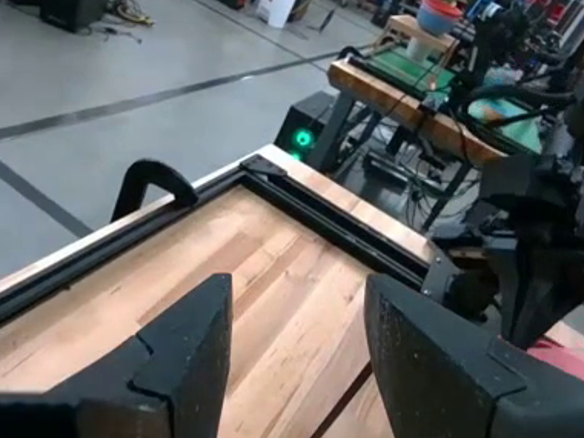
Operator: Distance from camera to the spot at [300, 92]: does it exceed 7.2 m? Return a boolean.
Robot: False
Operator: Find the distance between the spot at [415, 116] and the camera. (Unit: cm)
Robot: 164.3 cm.
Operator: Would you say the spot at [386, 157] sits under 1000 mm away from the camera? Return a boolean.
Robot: False
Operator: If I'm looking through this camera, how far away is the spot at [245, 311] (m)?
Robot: 0.548 m.
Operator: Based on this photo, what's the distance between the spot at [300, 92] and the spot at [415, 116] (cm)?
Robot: 262.9 cm.
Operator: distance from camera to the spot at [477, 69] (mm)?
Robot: 1721 mm.
